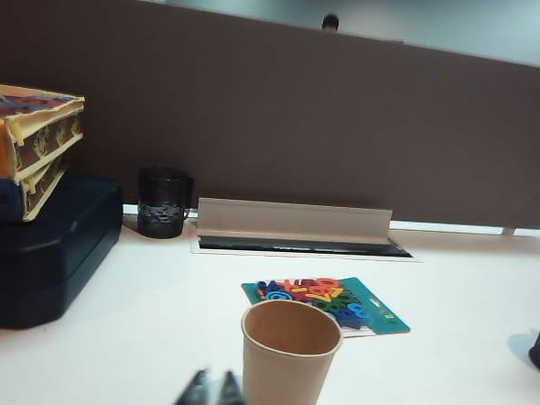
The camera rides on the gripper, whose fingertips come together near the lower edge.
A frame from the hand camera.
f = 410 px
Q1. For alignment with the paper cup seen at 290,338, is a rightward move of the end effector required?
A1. Yep.

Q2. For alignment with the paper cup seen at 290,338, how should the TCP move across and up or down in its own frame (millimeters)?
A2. Right: 37 millimeters / down: 177 millimeters.

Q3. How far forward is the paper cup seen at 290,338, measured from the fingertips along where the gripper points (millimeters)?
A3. Roughly 195 millimeters.

